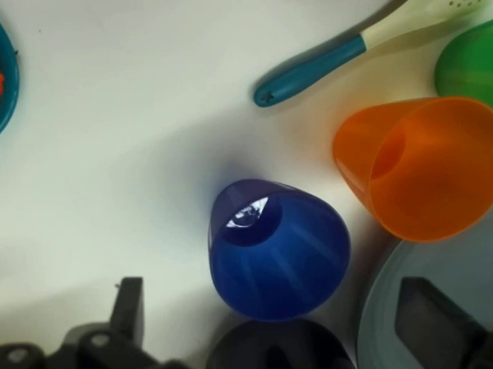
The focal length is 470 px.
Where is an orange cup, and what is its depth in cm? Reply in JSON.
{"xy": [438, 170], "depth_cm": 29.4}
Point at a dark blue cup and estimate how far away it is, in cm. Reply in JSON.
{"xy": [277, 257], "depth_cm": 31.7}
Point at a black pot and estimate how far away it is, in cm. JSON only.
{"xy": [277, 349], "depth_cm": 31.6}
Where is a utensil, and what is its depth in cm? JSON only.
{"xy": [310, 74], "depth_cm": 28.7}
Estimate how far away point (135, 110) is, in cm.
29.8
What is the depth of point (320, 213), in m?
0.270
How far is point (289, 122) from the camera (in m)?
0.310
